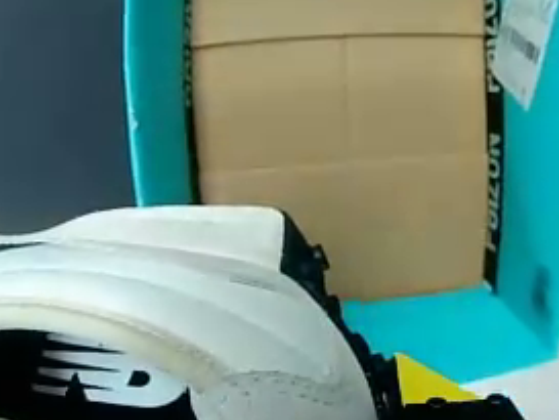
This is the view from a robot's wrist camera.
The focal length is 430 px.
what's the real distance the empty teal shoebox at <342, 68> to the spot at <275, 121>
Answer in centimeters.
Close to 8 centimeters.
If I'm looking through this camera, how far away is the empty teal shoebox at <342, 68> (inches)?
Its depth is about 14 inches.
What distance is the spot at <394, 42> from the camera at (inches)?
The depth is 14 inches.
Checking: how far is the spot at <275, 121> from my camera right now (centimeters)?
The depth is 38 centimeters.
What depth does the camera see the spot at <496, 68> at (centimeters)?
The spot at <496, 68> sits about 34 centimeters away.
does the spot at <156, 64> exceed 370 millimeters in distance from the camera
no
